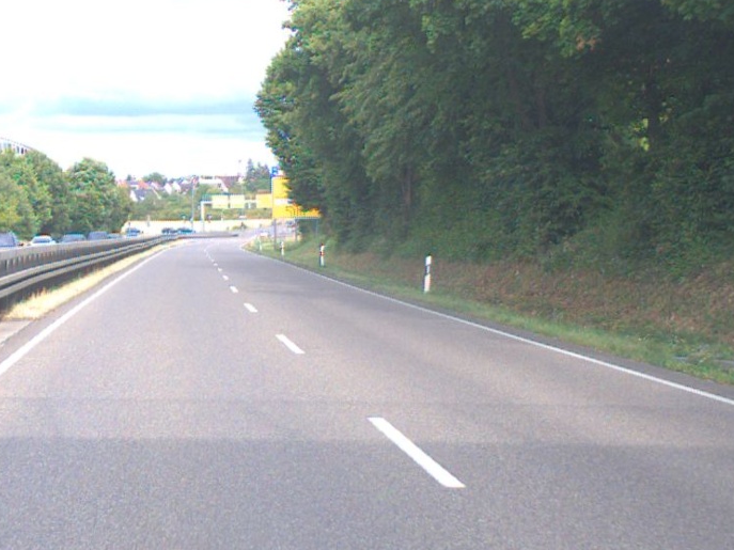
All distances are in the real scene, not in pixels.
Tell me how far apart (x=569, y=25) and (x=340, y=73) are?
42.8 meters

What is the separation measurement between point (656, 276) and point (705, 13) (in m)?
8.20

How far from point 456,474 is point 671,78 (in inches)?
952

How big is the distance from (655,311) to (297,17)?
4213cm

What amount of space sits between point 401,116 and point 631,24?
27.9m

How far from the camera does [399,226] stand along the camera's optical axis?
3136 inches

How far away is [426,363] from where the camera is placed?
20580 mm

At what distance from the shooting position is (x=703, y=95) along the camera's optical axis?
113 feet

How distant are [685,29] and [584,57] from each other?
5.10 metres

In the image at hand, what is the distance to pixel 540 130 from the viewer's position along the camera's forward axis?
47.4 meters

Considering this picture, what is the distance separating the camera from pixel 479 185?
6095cm

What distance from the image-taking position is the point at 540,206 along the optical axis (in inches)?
1915

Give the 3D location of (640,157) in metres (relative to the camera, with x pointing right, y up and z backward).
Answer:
(6.13, 2.54, -39.65)

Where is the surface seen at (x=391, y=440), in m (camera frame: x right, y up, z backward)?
(0.18, -1.16, -12.79)

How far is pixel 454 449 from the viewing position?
40.8 feet

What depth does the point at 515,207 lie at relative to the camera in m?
52.4

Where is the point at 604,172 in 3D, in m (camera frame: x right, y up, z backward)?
(6.43, 2.69, -47.87)

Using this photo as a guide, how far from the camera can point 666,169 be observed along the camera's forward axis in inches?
1420
